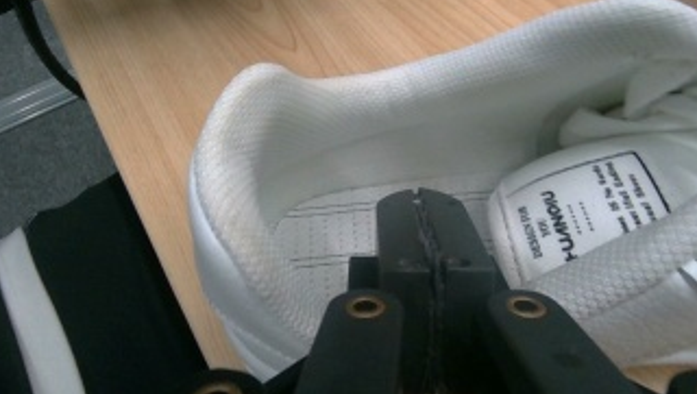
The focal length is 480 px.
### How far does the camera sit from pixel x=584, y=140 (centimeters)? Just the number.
14.8

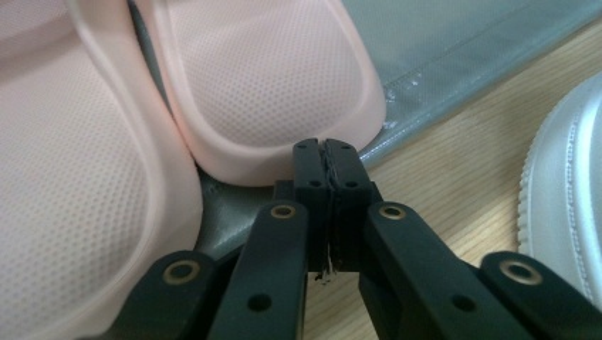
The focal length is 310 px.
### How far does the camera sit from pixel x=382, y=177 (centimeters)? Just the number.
13.3

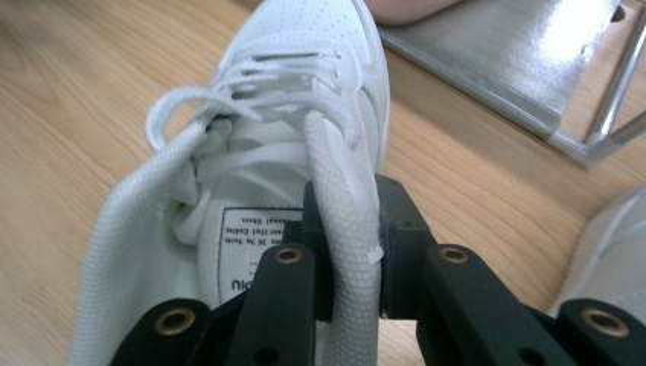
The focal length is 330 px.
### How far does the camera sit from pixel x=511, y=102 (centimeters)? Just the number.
24.5

